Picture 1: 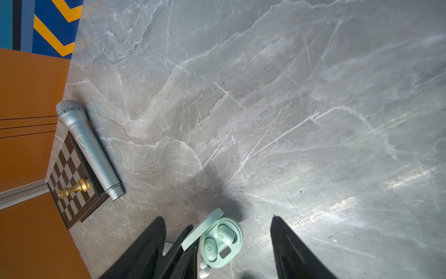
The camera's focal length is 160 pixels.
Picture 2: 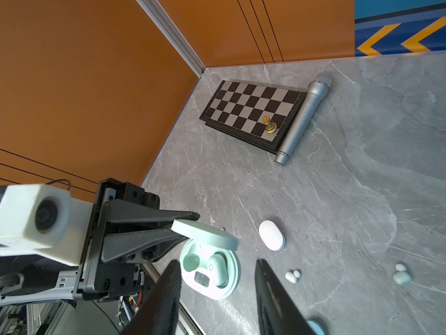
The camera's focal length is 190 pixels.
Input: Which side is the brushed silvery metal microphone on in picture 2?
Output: Right
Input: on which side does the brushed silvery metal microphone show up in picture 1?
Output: Left
